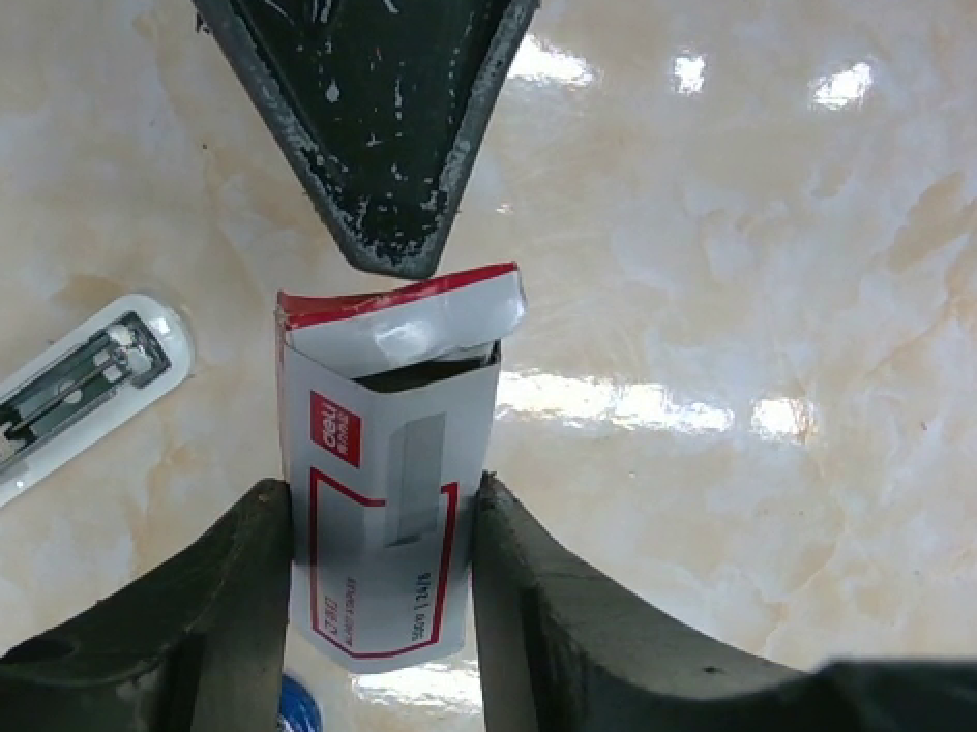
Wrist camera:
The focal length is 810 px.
camera-to-box distance - 0.118 m
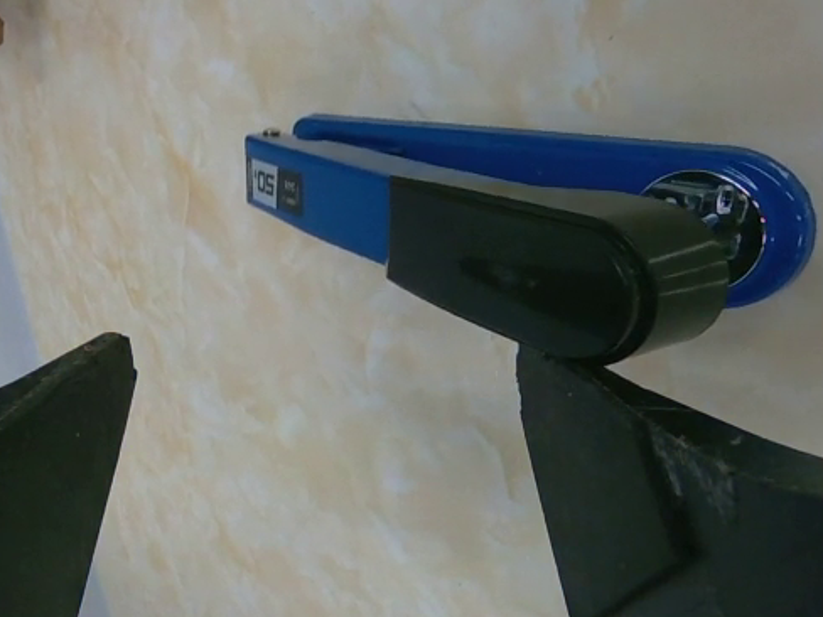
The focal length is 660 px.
camera-to-blue stapler distance - 0.107 m
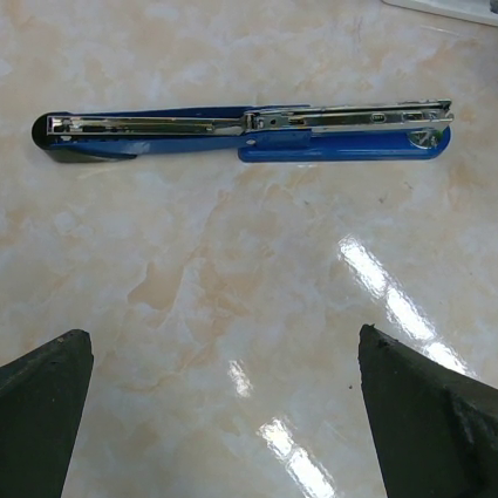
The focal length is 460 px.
camera-to-blue stapler distance - 0.314 m
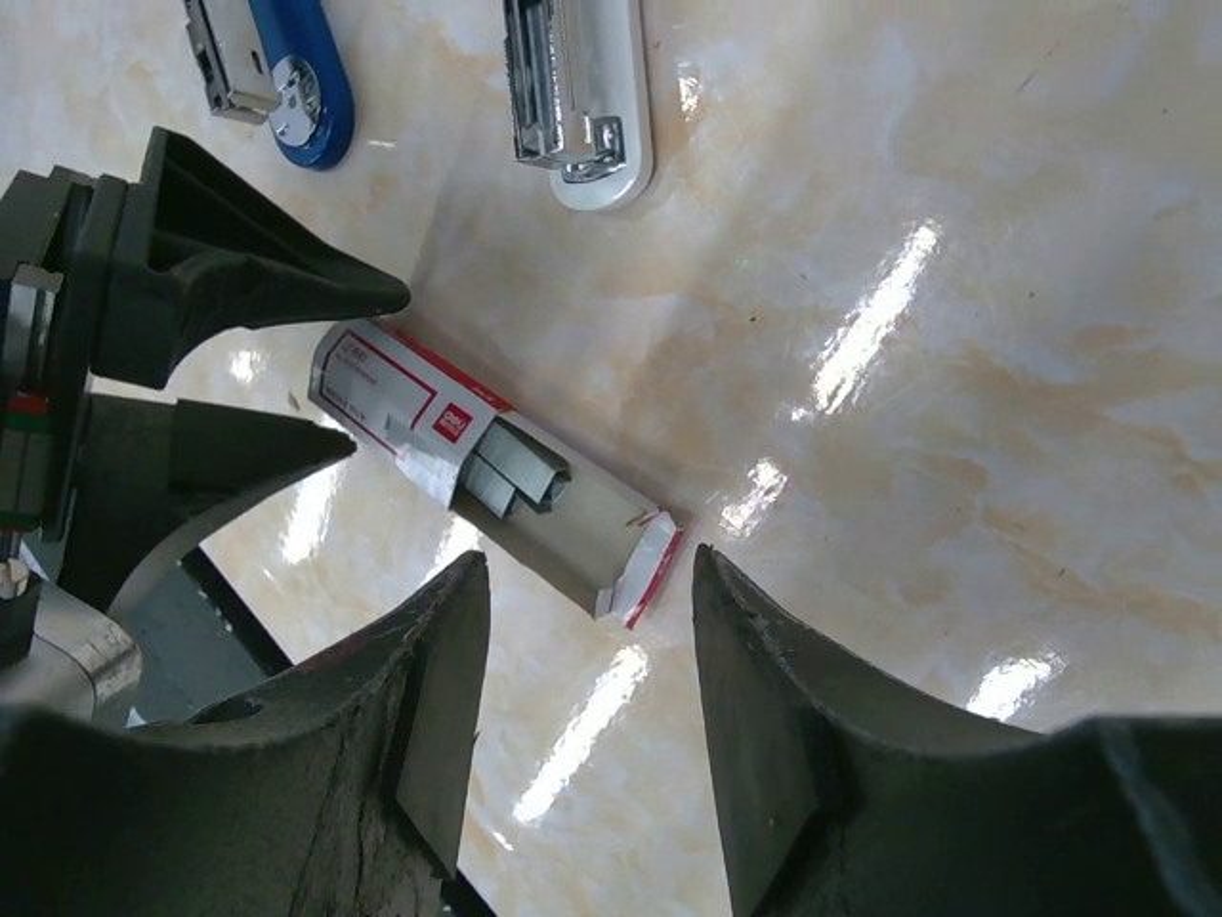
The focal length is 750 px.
camera-to-blue stapler distance - 0.250 m
